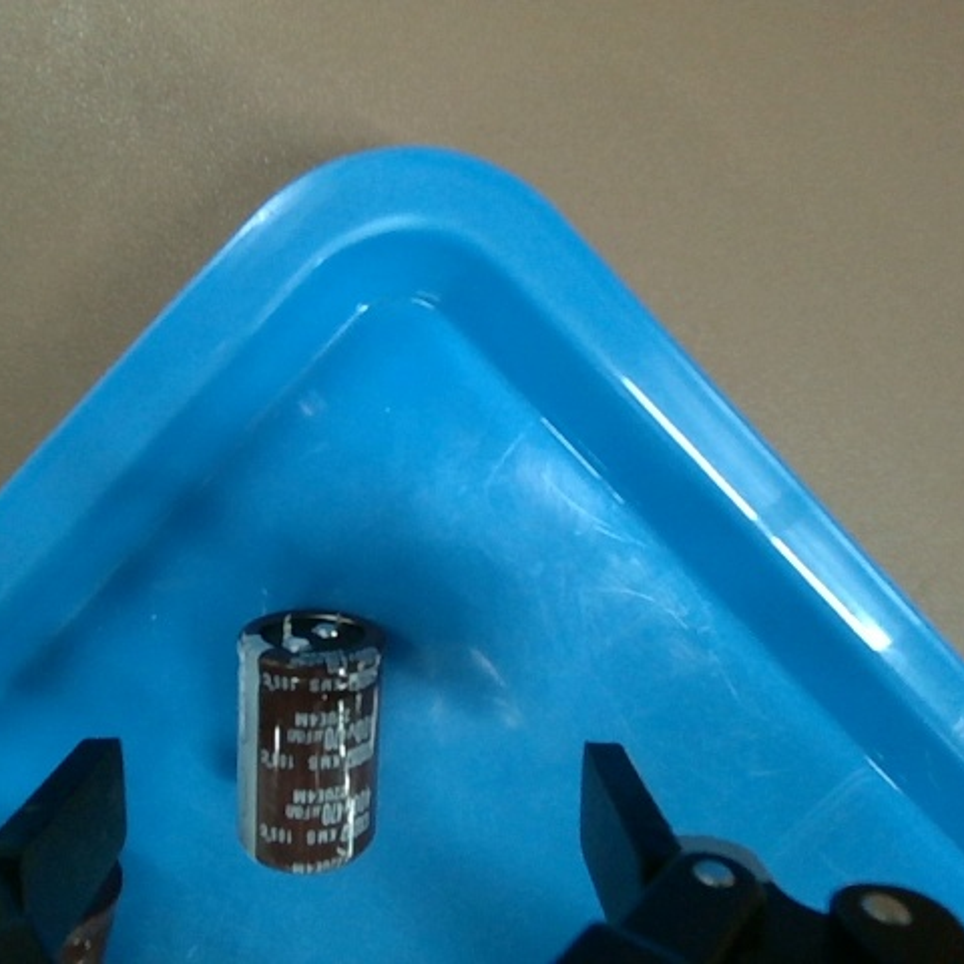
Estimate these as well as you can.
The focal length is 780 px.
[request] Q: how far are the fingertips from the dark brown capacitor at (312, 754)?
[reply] Straight-line range from the fingertips to the dark brown capacitor at (312, 754): 1.9 cm.
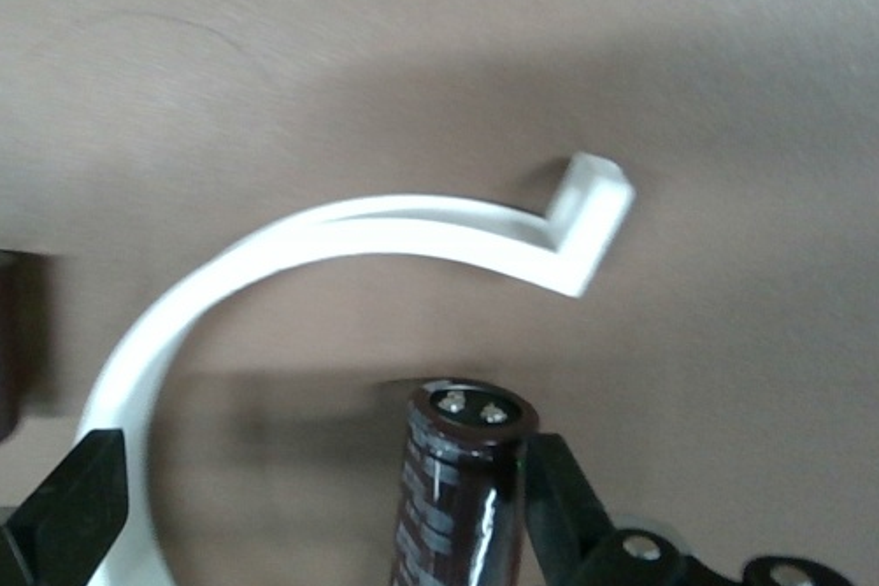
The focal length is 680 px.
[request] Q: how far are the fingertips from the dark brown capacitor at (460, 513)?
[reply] Straight-line range from the fingertips to the dark brown capacitor at (460, 513): 3.7 cm.
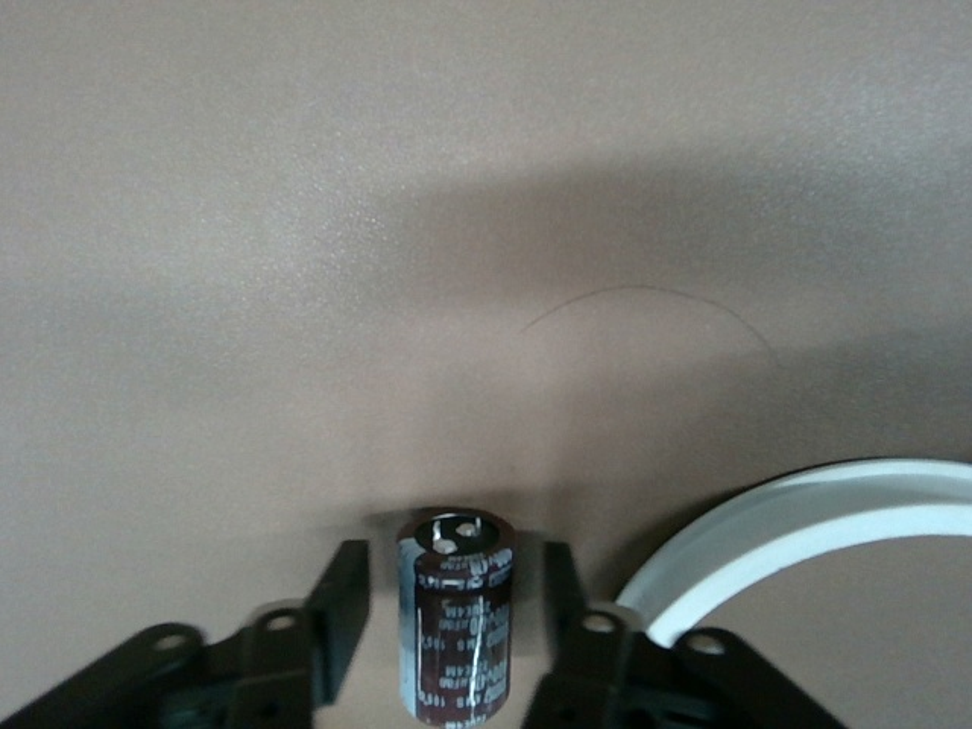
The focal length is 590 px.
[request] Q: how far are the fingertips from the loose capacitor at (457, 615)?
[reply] Straight-line range from the fingertips to the loose capacitor at (457, 615): 2.8 cm.
